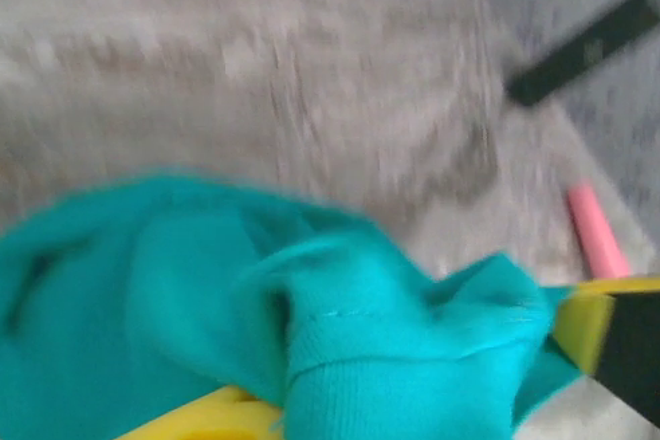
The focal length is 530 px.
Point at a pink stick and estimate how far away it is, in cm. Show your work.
Location: (590, 232)
Opposite edges: (579, 240), (609, 227)
Size in pixels = sqrt((609 - 579)**2 + (240 - 227)**2) = 33 px
Physical size ~ 2.9 cm
Depth = focal length * physical size / size in pixels = 530 * 2.9 / 33 = 46.6 cm
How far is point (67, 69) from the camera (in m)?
0.347
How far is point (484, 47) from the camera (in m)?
0.563
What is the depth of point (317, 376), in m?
0.062
